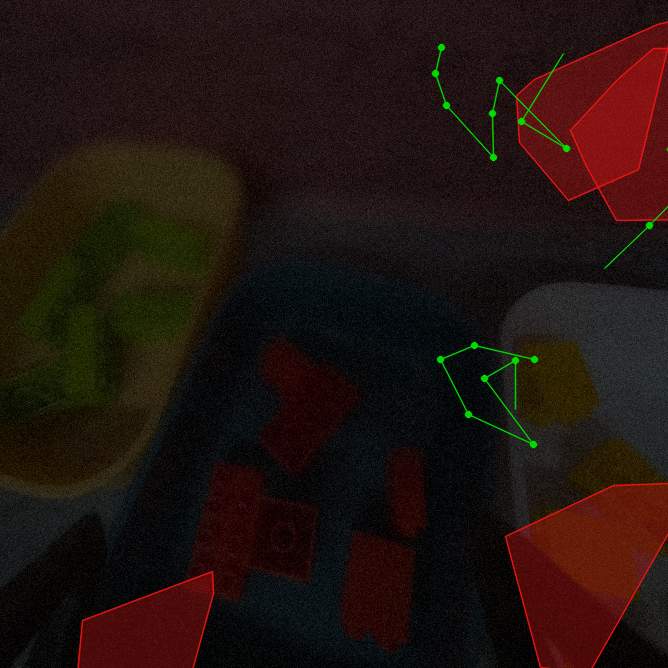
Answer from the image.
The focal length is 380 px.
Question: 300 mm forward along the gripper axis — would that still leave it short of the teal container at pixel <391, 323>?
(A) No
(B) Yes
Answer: A

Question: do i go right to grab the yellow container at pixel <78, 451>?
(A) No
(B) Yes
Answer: A

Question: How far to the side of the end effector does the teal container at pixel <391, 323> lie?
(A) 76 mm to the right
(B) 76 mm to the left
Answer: A

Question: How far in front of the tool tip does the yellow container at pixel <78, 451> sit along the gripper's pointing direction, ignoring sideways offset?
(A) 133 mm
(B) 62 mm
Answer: A

